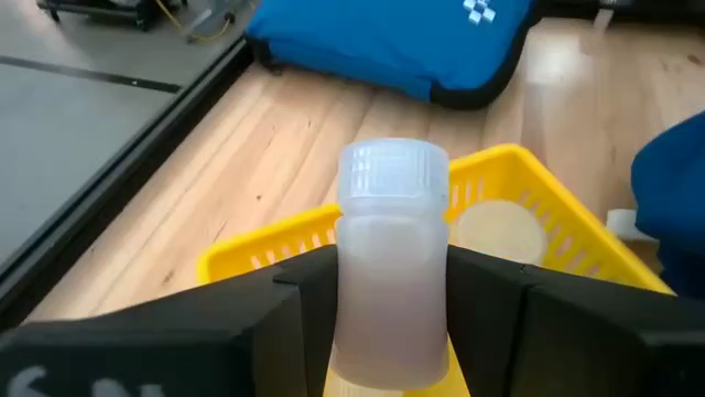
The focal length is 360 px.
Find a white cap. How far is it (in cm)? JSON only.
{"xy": [390, 167], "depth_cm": 9.4}
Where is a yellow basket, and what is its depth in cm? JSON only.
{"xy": [500, 172], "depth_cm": 17.0}
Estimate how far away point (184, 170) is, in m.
0.258
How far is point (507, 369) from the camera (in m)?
0.069
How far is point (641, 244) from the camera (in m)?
0.185
